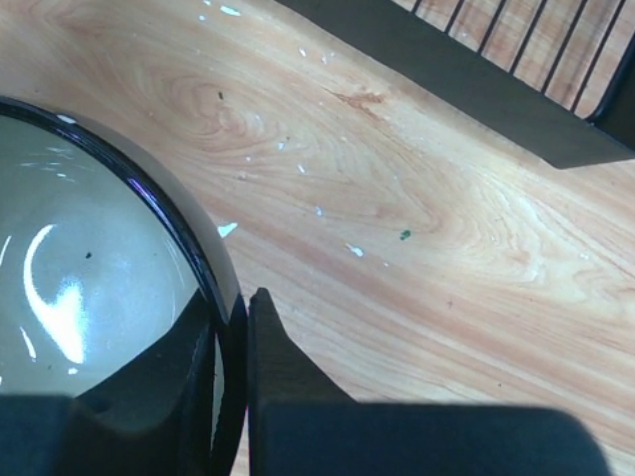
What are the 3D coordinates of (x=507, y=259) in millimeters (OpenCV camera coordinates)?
(93, 10, 292)

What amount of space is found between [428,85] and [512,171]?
7.2 centimetres

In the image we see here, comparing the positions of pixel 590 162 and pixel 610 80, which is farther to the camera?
pixel 610 80

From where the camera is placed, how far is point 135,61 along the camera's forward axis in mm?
244

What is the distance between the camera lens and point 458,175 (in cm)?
28.5

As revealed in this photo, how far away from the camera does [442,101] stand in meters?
0.282

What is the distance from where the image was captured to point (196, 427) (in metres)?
0.077

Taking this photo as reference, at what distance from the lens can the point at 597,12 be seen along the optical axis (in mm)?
302

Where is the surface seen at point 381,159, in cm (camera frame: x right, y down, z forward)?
(2.9, -3.7, 27.5)

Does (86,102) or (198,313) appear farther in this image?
(86,102)

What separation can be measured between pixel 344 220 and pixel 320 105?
5.5 cm

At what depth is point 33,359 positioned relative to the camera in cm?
16.6

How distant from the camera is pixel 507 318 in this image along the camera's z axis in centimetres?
29.3

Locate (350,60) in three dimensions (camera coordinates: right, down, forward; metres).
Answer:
(0.015, -0.084, 0.270)

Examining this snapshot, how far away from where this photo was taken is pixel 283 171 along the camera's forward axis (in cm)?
26.2

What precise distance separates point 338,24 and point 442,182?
9.3 centimetres

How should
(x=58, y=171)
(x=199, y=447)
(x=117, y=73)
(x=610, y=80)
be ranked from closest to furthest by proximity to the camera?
(x=199, y=447), (x=58, y=171), (x=117, y=73), (x=610, y=80)

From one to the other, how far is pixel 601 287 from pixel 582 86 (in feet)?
0.335

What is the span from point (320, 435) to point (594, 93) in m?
0.312

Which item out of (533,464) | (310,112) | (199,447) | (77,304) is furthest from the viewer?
(310,112)

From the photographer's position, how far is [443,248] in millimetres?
283

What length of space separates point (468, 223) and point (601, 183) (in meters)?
0.077

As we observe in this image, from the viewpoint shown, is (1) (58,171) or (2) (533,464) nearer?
(2) (533,464)
